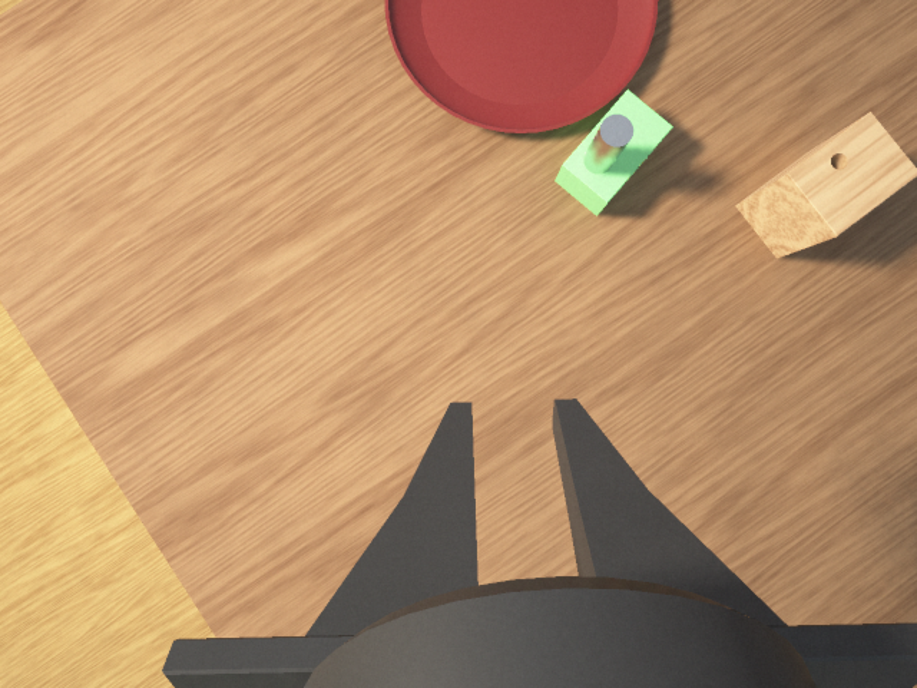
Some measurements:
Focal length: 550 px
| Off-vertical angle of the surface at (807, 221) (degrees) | 0 |
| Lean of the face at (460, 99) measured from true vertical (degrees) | 71 |
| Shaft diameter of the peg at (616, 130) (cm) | 2 |
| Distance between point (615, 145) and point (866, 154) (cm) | 15 |
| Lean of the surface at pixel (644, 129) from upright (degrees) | 90 |
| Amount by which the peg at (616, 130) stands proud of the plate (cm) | 4 |
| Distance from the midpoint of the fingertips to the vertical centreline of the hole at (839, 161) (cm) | 24 |
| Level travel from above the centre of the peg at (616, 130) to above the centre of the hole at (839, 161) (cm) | 13 |
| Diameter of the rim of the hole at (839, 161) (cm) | 1 |
